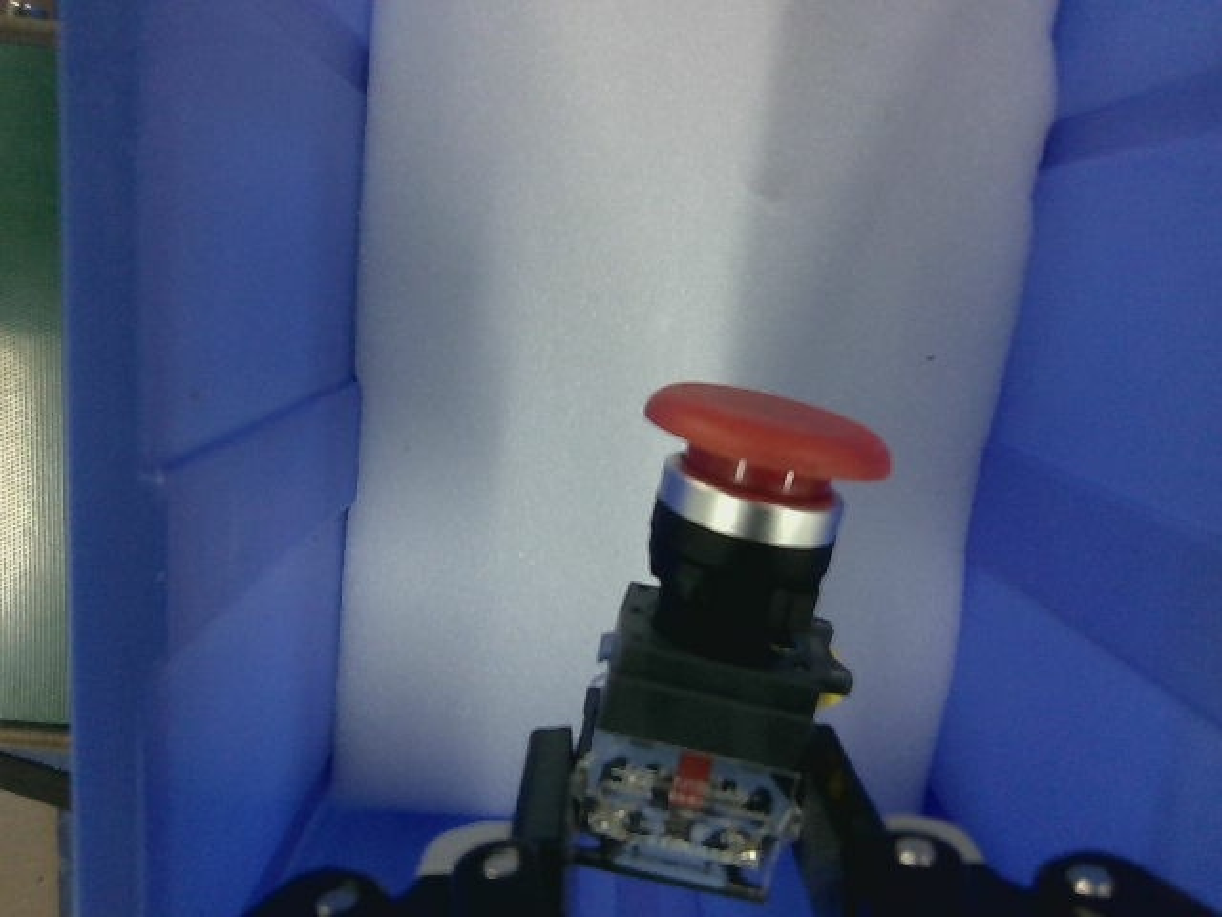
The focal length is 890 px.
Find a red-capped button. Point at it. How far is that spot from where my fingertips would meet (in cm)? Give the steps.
Where the fingertips would meet: at (680, 778), depth ≈ 16.0 cm
Red-capped button: at (757, 444), depth ≈ 13.6 cm
Forward = object depth - fingertip depth = 13.6 - 16.0 = -2.4 cm
Right of the fingertips ≈ 1.0 cm
Down from the fingertips ≈ -6.0 cm
Total distance = √(forward² + right² + down²) = √((-2.4)² + 1.0² + (-6.0)²) = 6.5 cm
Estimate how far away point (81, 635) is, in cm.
13.3
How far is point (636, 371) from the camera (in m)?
0.236
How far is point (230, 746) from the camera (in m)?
0.173
